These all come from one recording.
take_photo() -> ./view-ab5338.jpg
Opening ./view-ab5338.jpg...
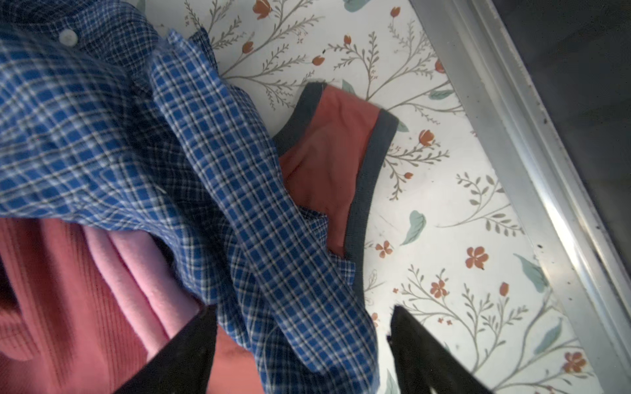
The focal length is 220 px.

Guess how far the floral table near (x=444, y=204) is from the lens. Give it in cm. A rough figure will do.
Roughly 17 cm.
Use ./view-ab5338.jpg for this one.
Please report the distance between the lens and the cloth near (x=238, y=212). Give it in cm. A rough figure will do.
Roughly 9 cm.
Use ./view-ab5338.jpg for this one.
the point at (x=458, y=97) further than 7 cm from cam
Yes.
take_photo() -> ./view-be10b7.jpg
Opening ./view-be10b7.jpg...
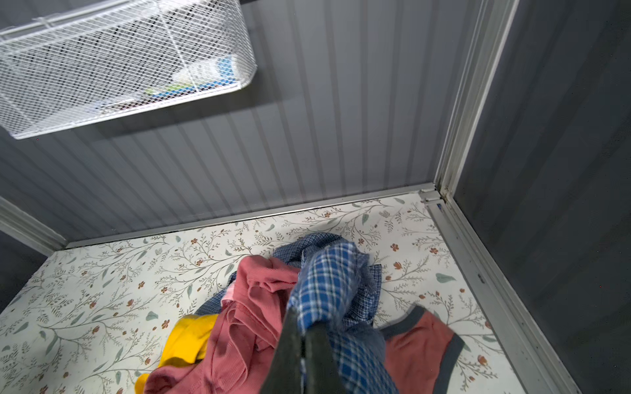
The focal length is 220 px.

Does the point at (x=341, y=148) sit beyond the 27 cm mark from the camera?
Yes.
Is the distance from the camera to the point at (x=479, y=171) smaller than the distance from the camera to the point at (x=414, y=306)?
No.
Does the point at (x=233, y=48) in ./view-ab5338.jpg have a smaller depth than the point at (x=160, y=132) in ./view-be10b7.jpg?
Yes.
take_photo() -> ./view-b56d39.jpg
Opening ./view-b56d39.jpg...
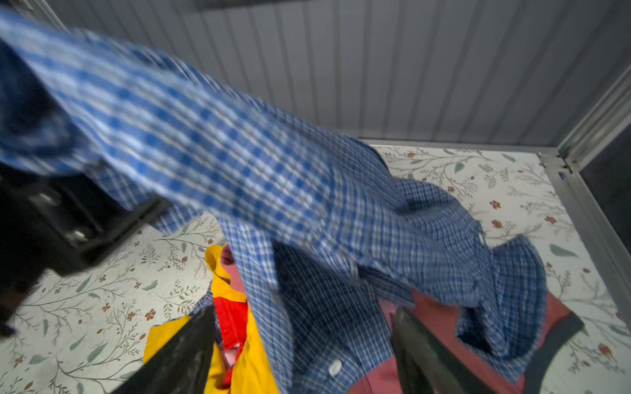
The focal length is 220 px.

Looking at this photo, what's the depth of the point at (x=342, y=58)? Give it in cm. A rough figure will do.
Roughly 45 cm.
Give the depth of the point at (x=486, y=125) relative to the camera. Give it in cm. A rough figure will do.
Roughly 47 cm.
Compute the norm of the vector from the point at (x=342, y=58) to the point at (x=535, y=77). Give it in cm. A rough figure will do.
Roughly 34 cm.
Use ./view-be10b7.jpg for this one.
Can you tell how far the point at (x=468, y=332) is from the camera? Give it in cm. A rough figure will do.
Roughly 35 cm.
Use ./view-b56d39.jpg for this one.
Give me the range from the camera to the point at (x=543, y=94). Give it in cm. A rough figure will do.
Roughly 41 cm.
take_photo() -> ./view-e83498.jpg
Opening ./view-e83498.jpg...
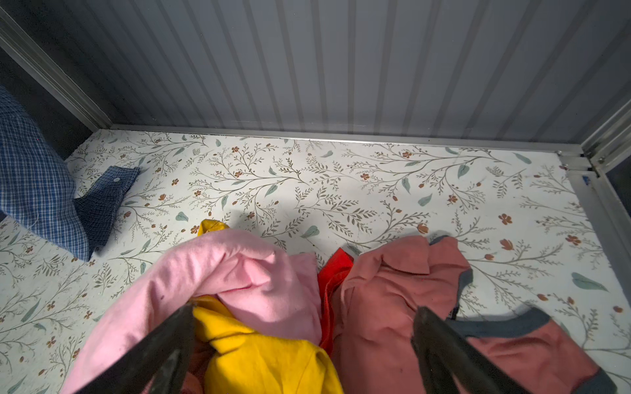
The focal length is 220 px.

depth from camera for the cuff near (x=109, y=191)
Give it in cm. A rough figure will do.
Roughly 50 cm.
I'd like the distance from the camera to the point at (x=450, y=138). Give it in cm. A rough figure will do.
Roughly 44 cm.
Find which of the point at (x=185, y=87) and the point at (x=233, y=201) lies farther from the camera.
The point at (x=185, y=87).
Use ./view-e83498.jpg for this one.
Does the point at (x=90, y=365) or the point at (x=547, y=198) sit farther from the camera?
The point at (x=547, y=198).
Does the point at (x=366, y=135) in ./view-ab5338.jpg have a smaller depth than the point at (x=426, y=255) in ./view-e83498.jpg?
Yes.
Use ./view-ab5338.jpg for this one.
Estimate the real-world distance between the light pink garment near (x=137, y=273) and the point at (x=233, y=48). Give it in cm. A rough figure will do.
Roughly 17 cm.
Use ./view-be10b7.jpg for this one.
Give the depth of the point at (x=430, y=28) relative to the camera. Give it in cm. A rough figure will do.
Roughly 37 cm.
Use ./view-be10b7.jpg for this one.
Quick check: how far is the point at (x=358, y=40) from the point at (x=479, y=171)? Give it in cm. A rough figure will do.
Roughly 35 cm.
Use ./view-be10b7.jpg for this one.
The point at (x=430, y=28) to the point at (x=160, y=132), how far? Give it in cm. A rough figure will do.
Roughly 56 cm.
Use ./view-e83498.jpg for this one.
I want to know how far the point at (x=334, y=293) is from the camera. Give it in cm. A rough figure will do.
Roughly 27 cm.
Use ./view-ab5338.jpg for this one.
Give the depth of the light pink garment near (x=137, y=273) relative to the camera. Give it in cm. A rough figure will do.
Roughly 11 cm.
